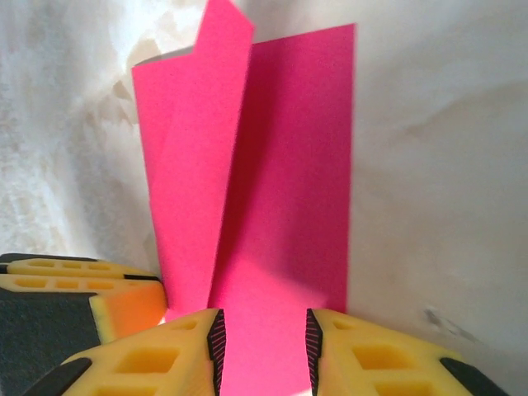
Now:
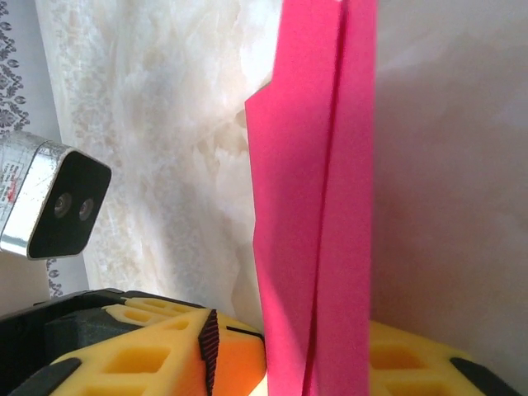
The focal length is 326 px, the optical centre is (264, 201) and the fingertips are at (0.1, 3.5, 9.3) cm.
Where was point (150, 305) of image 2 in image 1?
[37, 267]
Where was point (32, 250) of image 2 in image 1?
out of view
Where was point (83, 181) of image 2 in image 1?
out of view
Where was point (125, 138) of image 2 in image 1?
[20, 120]
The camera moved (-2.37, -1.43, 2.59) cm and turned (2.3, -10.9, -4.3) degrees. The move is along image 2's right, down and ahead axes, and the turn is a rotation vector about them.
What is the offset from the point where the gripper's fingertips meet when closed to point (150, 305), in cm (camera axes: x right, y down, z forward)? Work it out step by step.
In image 1: (37, 267)
Lens distortion: small
With the camera's turn undone = (37, 267) rotated by (-2.3, 10.9, 4.3) degrees = (114, 260)
Disparity in y = 260 - 305 = -45 px
Pixels from centre = 260 - 201 = 59 px
Depth = (focal length * move down - pixels from centre * move ahead) / disparity = (326 * (-1.43) - 59 * 2.59) / (-45) = (-466.18 - 152.81) / (-45) = -618.99 / (-45) = 13.8 cm
Right of the camera = (x - centre x) * depth / focal length = (150 - 264) * 13.8 / 326 = -4.8 cm
Down from the camera = (y - centre y) * depth / focal length = (305 - 201) * 13.8 / 326 = 4.4 cm
Offset = (right, down, depth) - fingertips = (-4.8, 4.4, 13.8) - (0.1, 3.5, 9.3) = (-4.9, 0.9, 4.5) cm
If I closed now, would that point be between the fingertips? no
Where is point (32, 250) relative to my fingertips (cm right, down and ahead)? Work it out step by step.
In image 1: out of view, so can't triangulate
Estimated depth ~ 11.6 cm
Right of the camera ~ -8.4 cm
Down from the camera ~ 1.8 cm
Offset = (right, down, depth) - fingertips = (-8.4, 1.8, 11.6) - (0.1, 3.5, 9.3) = (-8.5, -1.7, 2.3) cm
If I closed now, would that point be between the fingertips? no
